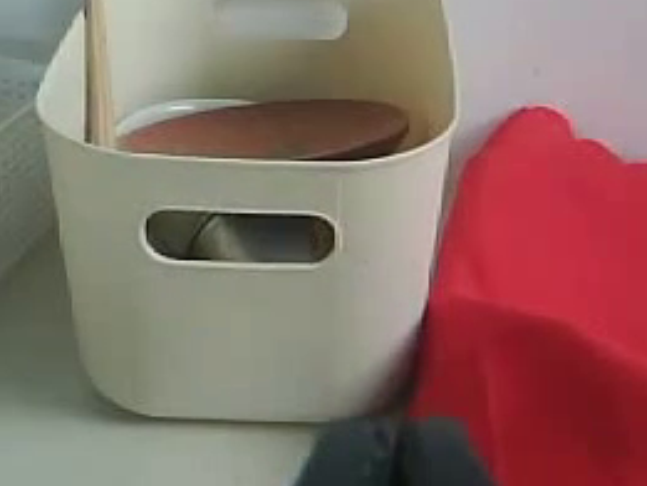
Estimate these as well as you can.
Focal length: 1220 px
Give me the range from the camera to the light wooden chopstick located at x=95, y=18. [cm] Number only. 58.9
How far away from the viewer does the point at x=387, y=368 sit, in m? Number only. 0.547
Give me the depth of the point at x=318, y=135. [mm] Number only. 605
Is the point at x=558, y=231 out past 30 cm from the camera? Yes
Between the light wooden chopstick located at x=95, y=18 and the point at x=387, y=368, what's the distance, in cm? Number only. 21.8
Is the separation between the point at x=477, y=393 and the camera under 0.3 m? No
